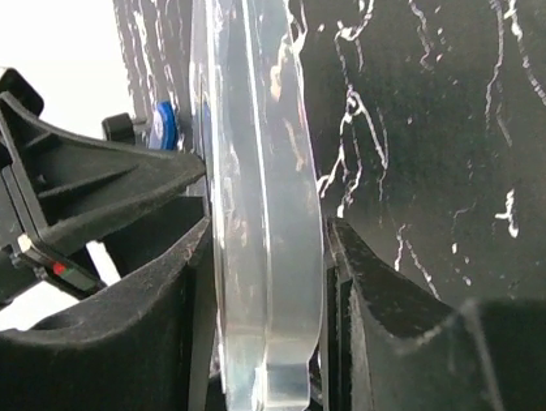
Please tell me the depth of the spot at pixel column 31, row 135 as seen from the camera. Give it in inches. ~10.3 inches
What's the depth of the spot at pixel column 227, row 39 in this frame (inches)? ~4.9 inches
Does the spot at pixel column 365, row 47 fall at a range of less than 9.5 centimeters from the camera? no
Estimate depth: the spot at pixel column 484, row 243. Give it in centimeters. ~18.3 centimeters
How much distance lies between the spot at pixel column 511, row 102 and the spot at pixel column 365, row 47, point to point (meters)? ~0.075 meters
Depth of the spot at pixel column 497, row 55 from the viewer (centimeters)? ~15.9 centimeters
